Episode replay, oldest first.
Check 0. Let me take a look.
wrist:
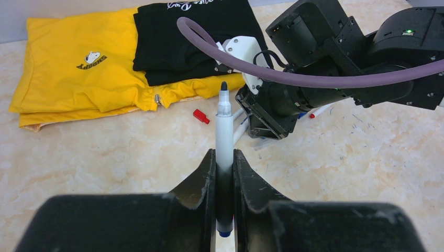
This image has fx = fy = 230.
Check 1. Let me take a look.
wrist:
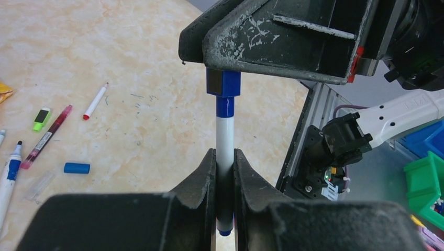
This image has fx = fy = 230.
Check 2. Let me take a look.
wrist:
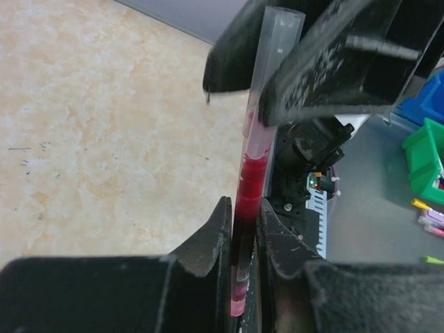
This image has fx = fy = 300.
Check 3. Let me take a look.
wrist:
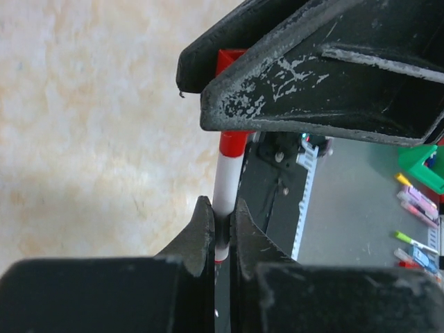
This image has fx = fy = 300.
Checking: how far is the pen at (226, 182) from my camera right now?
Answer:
11.5 cm
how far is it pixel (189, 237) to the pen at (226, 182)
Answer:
2.8 cm
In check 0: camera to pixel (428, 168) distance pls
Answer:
42.3 cm
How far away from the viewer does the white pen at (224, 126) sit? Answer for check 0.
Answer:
11.0 cm
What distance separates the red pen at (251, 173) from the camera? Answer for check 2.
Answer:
10.7 cm
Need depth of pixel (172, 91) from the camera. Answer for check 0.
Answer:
41.9 cm
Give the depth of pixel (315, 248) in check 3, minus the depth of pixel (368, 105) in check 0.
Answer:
24.4 cm
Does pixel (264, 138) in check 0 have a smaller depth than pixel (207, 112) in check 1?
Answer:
yes
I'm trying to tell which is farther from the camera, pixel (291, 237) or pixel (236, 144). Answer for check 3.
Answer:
pixel (291, 237)
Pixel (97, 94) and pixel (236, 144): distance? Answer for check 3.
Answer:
30.0 cm
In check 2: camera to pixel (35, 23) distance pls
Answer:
52.7 cm
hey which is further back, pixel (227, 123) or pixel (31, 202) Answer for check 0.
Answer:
pixel (31, 202)
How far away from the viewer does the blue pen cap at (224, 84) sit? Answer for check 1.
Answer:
9.9 cm
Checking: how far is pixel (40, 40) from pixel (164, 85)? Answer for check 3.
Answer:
14.6 cm
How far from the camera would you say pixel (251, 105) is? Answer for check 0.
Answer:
31.0 cm
